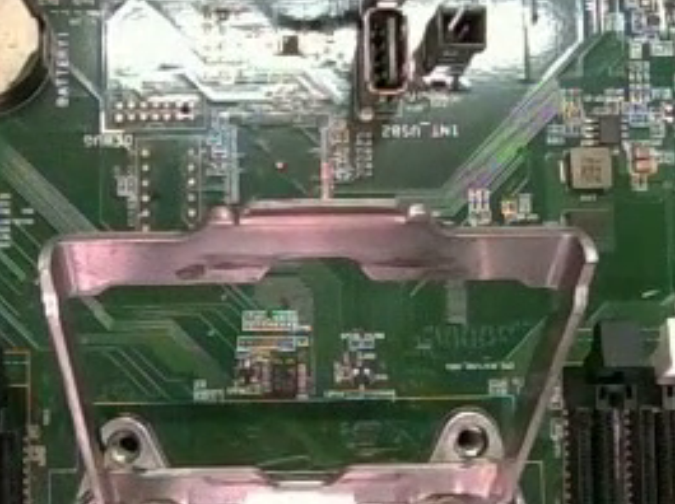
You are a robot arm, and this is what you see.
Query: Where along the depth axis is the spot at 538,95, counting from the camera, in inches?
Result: 6.9
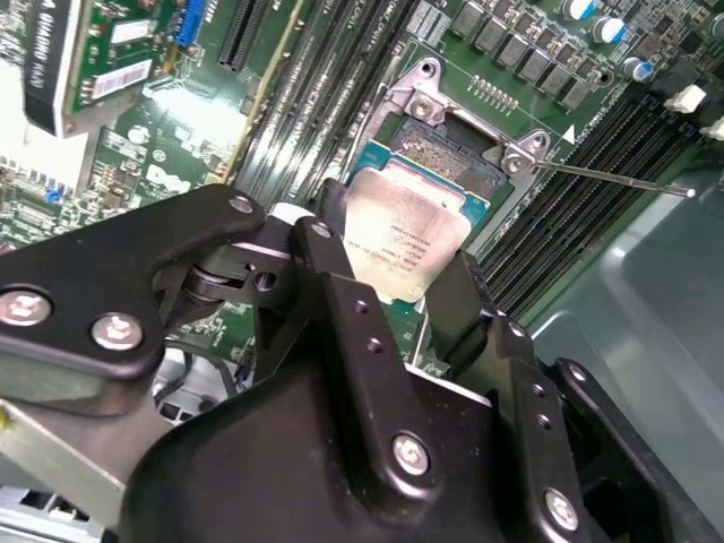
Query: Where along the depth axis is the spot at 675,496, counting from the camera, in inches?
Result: 3.4
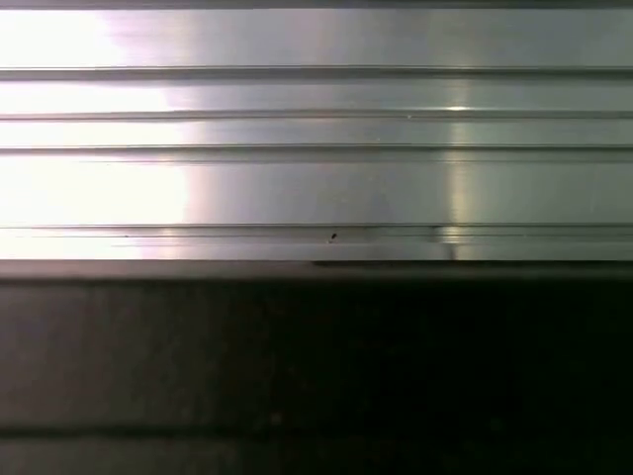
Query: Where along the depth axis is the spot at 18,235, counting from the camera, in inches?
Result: 8.4
